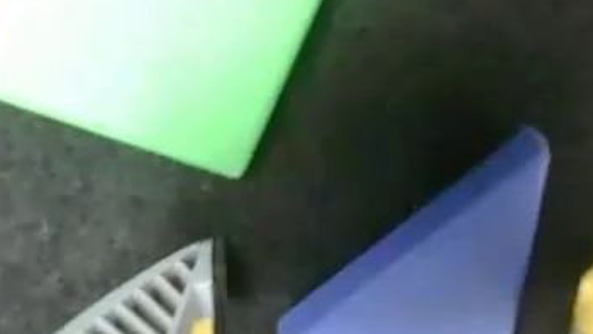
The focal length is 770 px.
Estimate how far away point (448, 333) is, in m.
0.11
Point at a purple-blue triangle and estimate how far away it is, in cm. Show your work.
Position in the image: (407, 333)
Opposite edges: (335, 275), (516, 313)
Apparent span = sqrt((516 - 335)**2 + (313 - 275)**2) = 185 px
Physical span ~ 2.5 cm
Depth = focal length * physical span / apparent span = 770 * 2.5 / 185 = 10.4 cm
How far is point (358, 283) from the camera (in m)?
0.11
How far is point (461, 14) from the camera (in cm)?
9.4
